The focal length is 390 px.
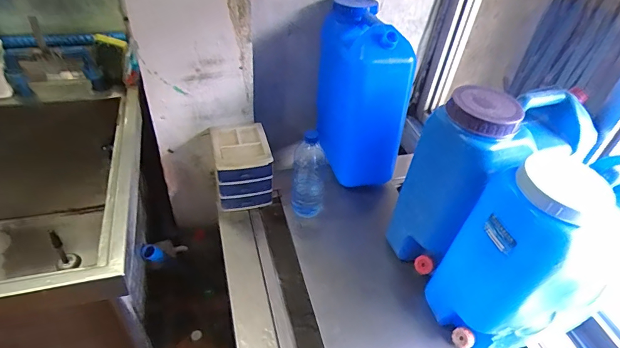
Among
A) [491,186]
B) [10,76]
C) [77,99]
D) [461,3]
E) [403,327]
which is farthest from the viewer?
[461,3]

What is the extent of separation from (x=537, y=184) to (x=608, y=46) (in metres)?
0.886

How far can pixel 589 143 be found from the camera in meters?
0.765

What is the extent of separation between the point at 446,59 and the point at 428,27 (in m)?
0.121

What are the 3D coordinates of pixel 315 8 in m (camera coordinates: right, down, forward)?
(0.015, -0.474, 1.120)

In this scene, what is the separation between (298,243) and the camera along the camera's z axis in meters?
1.005

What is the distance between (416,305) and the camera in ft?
2.836

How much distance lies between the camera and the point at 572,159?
2.477 feet

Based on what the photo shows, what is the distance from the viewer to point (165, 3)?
2.453 feet

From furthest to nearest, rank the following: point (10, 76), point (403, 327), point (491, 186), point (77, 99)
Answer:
point (77, 99) → point (10, 76) → point (403, 327) → point (491, 186)

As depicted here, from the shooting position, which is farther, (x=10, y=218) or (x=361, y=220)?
(x=10, y=218)

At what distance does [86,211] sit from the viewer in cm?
123.4

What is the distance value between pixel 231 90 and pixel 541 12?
1076 millimetres

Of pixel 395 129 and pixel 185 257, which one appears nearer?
pixel 395 129

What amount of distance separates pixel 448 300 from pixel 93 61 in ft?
3.252

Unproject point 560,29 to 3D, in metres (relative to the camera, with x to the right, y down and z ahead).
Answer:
(0.819, -0.472, 1.281)

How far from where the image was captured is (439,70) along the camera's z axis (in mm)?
1309

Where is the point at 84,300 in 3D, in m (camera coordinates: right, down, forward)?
(-0.350, 0.197, 0.607)

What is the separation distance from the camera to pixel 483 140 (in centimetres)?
66.5

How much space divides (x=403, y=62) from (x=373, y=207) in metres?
0.409

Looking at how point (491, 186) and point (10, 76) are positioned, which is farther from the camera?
point (10, 76)

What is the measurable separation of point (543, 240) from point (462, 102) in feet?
0.842

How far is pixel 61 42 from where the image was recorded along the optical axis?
3.289ft
